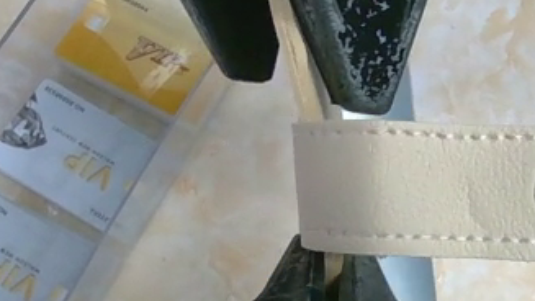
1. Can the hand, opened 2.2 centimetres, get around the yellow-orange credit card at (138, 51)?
No
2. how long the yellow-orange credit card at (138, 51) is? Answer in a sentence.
I'd say 7.3 centimetres.
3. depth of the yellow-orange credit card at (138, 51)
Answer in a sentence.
It's roughly 38.4 centimetres from the lens.
